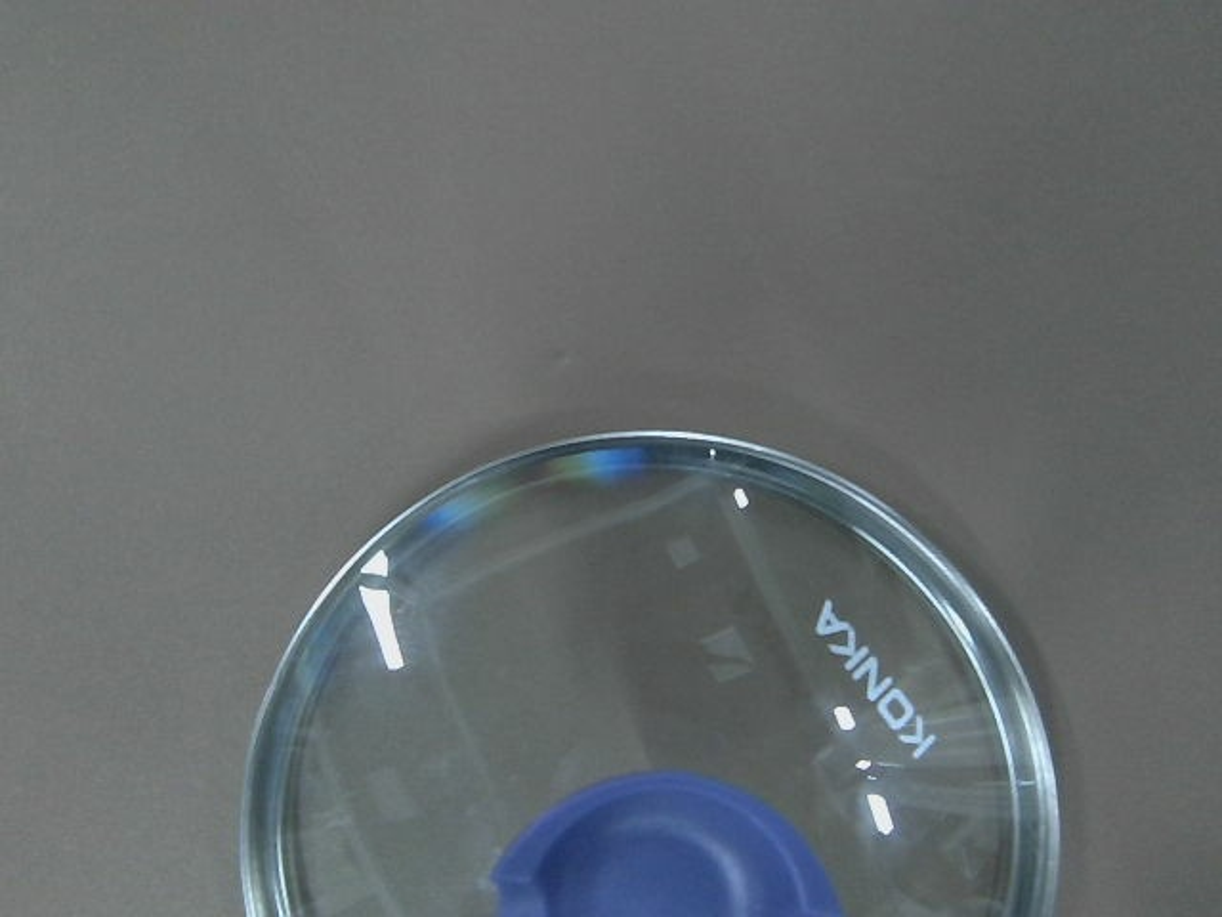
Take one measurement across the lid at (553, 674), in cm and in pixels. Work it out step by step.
Physical span ≈ 17.0 cm
Edges: (275, 674), (1026, 674)
Span in the image = 1026 − 275 = 751 px
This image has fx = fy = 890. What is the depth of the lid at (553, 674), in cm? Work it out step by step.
Depth = focal length × physical span / span in the image = 890 × 17.0 / 751 = 20.1 cm
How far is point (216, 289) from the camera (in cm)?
20.1
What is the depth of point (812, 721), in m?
0.20
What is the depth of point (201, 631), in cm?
20.3
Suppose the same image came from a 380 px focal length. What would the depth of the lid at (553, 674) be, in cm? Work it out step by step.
Depth = focal length × physical span / span in the image = 380 × 17.0 / 751 = 8.6 cm
